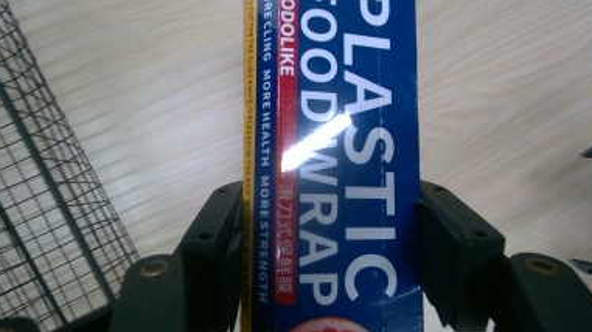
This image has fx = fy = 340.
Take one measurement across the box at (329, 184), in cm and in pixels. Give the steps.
Actual span ~ 4.3 cm
Endpoints: (244, 184), (418, 184)
Span in pixels = 418 - 244 = 174 px
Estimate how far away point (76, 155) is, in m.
0.268
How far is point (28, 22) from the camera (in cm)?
25.9
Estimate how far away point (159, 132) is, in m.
0.278
